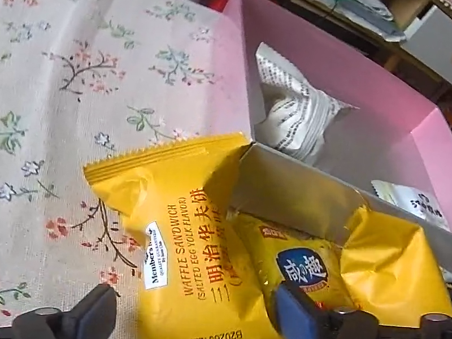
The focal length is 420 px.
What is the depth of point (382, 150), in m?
0.353
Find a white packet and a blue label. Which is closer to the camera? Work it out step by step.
White packet: at (299, 111), depth ≈ 23.5 cm
Blue label: at (303, 267), depth ≈ 18.1 cm
Compare the depths: 18.1 < 23.5
Closer to the camera: blue label
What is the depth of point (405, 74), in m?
1.264
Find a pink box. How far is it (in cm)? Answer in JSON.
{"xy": [396, 137], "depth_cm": 38.6}
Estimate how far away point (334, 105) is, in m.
0.230
